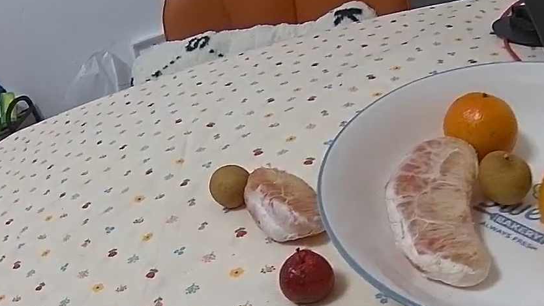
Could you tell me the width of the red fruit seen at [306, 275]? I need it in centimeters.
It measures about 2.5 centimeters.
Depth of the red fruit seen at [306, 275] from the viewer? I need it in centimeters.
21.6 centimeters or so.
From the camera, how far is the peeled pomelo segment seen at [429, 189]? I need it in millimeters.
It's 222 millimeters away.
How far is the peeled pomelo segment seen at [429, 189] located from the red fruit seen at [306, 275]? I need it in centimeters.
About 7.0 centimeters.
